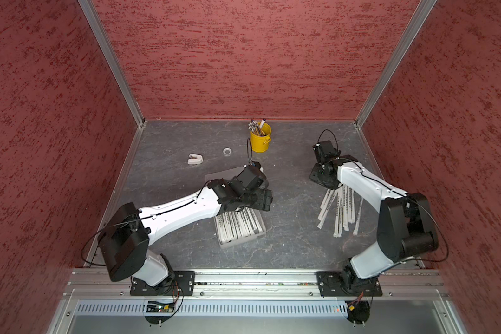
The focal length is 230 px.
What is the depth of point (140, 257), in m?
0.44
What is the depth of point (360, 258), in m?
0.62
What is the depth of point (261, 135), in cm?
103.3
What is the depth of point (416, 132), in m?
0.88
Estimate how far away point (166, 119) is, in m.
1.26
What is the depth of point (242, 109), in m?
1.22
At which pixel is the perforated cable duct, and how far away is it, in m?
(134, 310), 0.714 m
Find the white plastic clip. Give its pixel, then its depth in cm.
(193, 159), 105.4 cm
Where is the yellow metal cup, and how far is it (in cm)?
(258, 143), 106.0 cm
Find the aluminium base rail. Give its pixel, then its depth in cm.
(238, 286), 75.9 cm
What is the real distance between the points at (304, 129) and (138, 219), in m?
0.95
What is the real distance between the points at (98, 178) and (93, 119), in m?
0.23
